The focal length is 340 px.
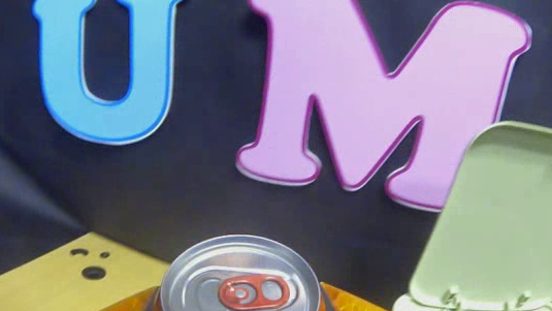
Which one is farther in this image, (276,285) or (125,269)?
(125,269)

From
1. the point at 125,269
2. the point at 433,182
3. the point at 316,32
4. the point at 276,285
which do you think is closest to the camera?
the point at 276,285

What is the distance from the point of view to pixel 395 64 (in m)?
0.361

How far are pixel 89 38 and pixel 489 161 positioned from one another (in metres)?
0.518

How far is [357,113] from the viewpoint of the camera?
395 millimetres

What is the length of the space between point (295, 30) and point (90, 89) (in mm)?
325

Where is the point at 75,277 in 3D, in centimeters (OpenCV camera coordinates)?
(-41.6, 30.0, 56.8)

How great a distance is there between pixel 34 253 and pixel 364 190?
32.28 inches

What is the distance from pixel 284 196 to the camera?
1.563 ft

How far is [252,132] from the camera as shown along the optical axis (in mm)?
444

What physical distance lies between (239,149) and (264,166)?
0.044 m

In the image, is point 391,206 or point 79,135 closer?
point 391,206

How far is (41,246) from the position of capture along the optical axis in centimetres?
68.1

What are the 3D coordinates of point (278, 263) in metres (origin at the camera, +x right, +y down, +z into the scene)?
(0.001, 0.041, 0.105)

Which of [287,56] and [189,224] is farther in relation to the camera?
[189,224]

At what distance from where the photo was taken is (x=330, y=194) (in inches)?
17.91

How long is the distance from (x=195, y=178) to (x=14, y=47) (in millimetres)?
394

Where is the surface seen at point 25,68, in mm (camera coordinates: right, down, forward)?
(-400, -161, 407)

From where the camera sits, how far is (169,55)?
1.366 ft

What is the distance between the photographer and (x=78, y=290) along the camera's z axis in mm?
528

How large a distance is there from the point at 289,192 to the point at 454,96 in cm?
26.8

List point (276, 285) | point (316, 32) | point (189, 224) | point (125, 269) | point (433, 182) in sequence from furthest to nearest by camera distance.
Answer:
point (125, 269), point (189, 224), point (433, 182), point (316, 32), point (276, 285)

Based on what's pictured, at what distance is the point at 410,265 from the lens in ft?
1.553
